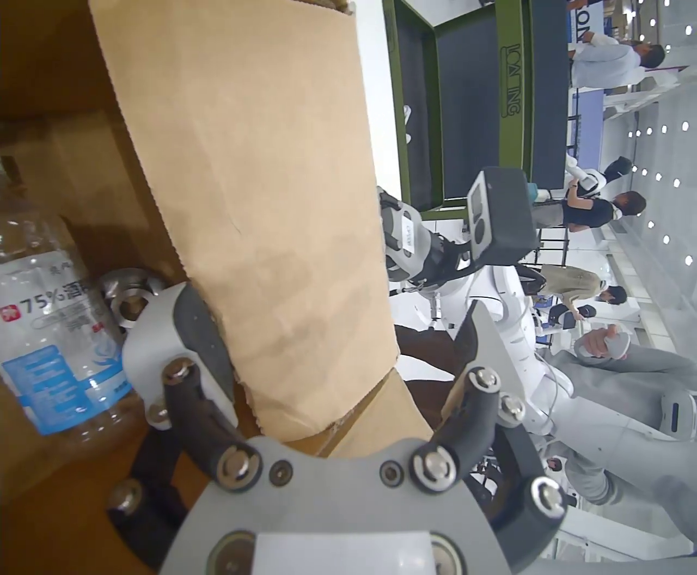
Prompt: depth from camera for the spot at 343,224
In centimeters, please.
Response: 14.4

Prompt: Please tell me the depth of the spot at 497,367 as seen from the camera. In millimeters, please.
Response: 86

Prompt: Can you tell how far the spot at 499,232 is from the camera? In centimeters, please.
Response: 16.8

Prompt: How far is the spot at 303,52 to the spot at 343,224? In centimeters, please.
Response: 8.0

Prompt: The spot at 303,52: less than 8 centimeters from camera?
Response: No.

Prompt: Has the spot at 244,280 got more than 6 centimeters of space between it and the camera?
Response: Yes.

